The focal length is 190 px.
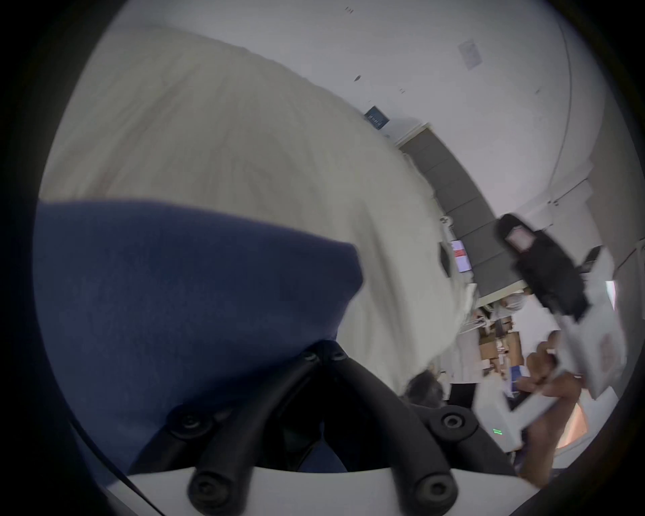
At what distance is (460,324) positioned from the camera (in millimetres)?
488

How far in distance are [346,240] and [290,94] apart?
0.40m

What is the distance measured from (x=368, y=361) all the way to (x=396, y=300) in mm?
109

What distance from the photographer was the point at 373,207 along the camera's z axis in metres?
0.32

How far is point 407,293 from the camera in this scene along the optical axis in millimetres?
289

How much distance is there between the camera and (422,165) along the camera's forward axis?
1.01m

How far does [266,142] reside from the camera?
0.20 metres

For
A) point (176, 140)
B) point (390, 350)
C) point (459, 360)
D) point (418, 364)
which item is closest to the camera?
point (176, 140)

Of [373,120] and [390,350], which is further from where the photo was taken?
[373,120]

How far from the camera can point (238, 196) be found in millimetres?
146

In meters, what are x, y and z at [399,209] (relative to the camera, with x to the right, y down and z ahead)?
(0.189, -0.122, 0.438)

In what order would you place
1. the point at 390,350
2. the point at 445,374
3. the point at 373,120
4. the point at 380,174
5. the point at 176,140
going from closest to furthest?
the point at 176,140
the point at 390,350
the point at 380,174
the point at 373,120
the point at 445,374

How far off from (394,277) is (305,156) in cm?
22.1

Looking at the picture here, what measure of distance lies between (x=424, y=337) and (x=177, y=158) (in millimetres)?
407

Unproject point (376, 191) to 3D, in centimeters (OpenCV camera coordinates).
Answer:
(11.2, -14.2, 37.7)

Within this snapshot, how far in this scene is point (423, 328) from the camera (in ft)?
0.95

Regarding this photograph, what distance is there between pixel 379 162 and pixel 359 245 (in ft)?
1.36

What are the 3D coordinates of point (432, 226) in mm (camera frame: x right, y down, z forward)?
(417, -122, 645)

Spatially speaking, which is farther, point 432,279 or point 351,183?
point 432,279

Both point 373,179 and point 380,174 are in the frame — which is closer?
point 373,179

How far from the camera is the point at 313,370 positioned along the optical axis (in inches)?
3.20

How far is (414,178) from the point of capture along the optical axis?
83.0 centimetres

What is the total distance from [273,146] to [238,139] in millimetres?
49
